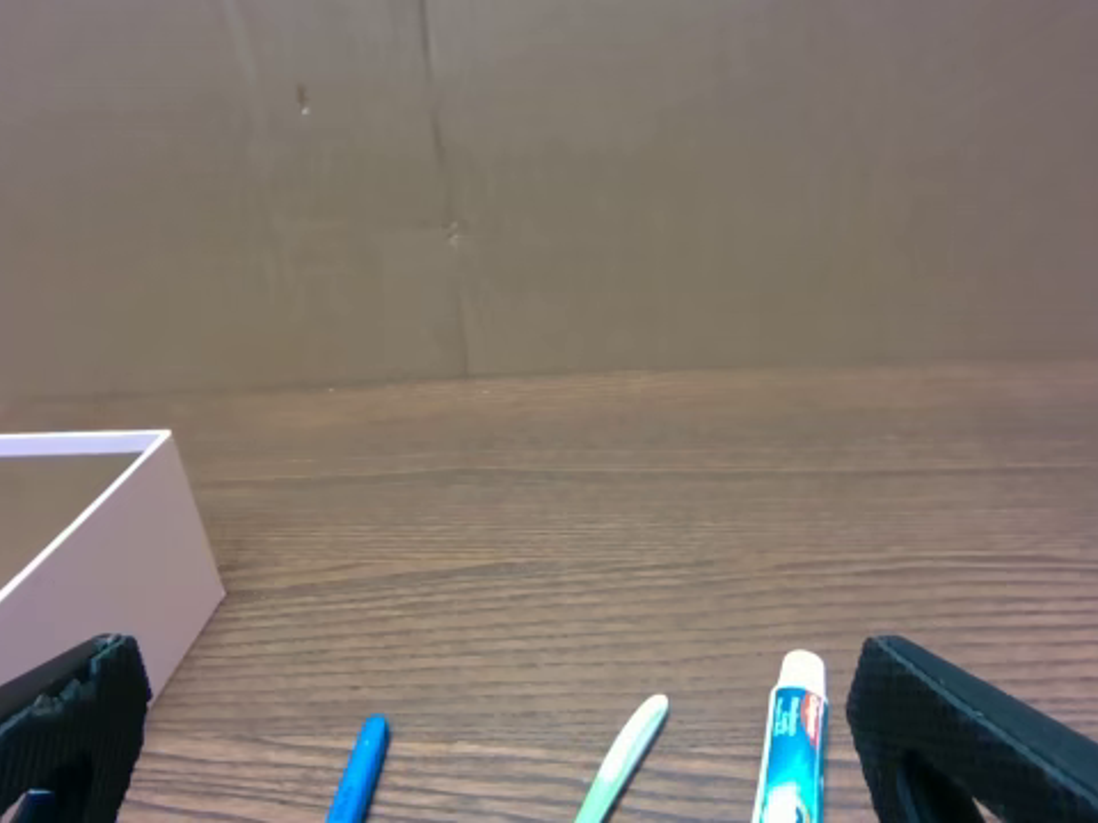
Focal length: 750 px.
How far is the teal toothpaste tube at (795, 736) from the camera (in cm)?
26.7
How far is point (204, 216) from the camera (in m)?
0.602
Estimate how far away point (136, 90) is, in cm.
56.2
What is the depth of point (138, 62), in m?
0.552
